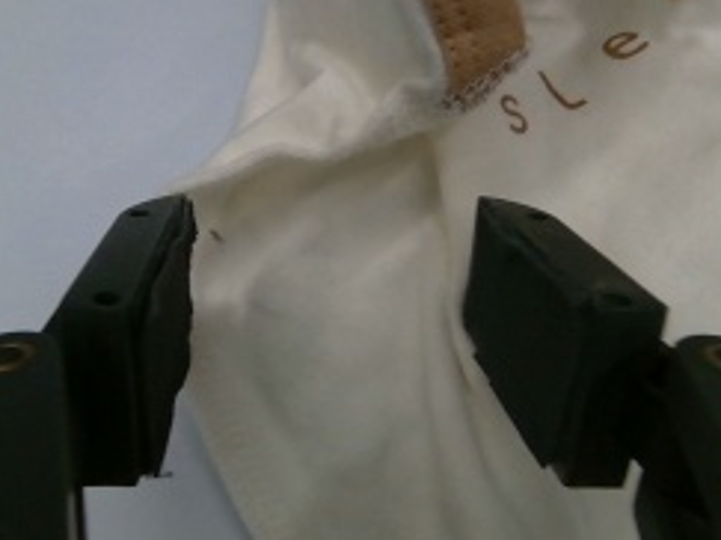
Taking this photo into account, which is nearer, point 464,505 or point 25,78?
point 464,505

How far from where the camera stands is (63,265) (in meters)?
0.123

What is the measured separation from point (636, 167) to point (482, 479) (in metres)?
0.056

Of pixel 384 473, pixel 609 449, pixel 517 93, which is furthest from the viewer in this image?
pixel 517 93

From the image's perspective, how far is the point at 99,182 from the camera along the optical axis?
0.425 feet

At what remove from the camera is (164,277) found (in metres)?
0.081

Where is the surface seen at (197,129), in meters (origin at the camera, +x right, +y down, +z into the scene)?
(-0.035, -0.030, 0.133)

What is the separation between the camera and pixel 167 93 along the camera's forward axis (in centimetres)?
13.7

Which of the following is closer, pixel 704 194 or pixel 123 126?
pixel 704 194

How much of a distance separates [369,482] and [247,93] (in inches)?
3.00

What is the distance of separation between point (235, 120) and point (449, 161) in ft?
0.137

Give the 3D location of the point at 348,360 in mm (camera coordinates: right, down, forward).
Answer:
(-2, 14, 102)

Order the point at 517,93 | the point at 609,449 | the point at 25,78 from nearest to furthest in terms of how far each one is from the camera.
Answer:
the point at 609,449 → the point at 517,93 → the point at 25,78

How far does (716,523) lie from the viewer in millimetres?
60

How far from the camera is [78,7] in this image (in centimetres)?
14.7

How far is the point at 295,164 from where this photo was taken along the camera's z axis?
0.358 feet

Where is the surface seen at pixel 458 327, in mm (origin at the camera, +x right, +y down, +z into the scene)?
(15, 9, 105)

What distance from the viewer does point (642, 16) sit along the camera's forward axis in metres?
0.124

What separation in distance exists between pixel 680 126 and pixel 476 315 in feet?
0.167

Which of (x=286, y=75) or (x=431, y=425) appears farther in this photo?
(x=286, y=75)

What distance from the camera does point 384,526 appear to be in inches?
3.75

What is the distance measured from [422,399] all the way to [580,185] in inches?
1.73

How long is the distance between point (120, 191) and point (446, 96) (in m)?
0.069
